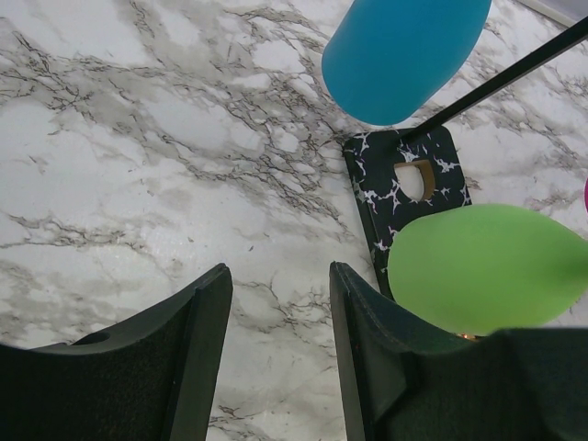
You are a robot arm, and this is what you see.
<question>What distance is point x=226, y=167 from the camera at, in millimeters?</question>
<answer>343 millimeters</answer>
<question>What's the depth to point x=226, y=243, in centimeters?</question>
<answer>33.0 centimeters</answer>
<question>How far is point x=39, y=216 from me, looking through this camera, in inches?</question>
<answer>11.2 inches</answer>
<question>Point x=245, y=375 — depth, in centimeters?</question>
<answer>31.3 centimeters</answer>
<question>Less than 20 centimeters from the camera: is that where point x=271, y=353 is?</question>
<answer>no</answer>
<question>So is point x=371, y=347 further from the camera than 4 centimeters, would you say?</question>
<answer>yes</answer>
